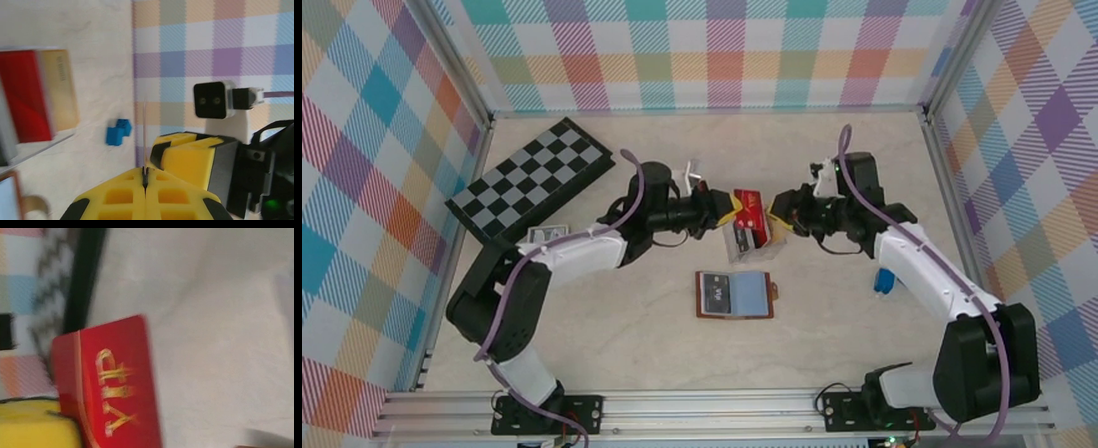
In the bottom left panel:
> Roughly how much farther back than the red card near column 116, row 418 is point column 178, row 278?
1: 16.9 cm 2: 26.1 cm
2
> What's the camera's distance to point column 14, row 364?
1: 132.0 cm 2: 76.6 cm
2
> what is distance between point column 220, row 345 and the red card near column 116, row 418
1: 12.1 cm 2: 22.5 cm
2
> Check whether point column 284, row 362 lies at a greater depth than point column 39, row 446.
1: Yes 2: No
1
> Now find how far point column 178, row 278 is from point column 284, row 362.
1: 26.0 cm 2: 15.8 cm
2
